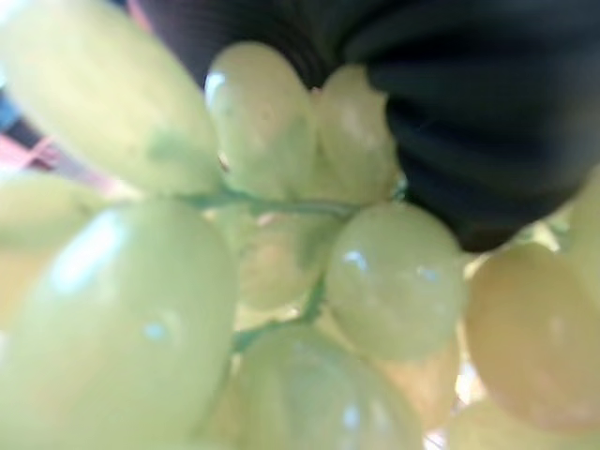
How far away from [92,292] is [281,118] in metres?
0.051

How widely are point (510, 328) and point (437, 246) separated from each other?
0.92 inches

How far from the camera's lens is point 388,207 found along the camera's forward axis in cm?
6.7

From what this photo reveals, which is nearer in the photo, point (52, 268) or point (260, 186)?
point (52, 268)

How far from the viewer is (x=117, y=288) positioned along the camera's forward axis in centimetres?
4.6

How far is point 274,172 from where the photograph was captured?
70 millimetres

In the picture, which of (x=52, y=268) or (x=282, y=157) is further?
(x=282, y=157)

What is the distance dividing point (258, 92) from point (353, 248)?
1.61 inches

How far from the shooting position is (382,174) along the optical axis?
0.071m

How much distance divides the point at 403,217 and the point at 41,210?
0.071 meters

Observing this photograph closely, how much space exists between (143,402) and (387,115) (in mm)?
69

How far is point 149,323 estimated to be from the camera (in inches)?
1.84

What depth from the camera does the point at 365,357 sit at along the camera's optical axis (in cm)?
6.7

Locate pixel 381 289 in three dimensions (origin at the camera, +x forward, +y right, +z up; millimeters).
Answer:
(62, 16, -10)

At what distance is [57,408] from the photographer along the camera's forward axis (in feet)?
0.142

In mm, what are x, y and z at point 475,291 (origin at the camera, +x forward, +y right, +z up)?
(68, 40, -11)

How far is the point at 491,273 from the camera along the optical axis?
67 mm

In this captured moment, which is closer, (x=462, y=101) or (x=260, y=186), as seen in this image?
(x=462, y=101)

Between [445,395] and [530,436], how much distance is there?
0.058ft

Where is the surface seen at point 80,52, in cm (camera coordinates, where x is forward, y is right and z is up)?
(4.5, -3.5, 3.0)

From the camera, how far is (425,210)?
6.7cm
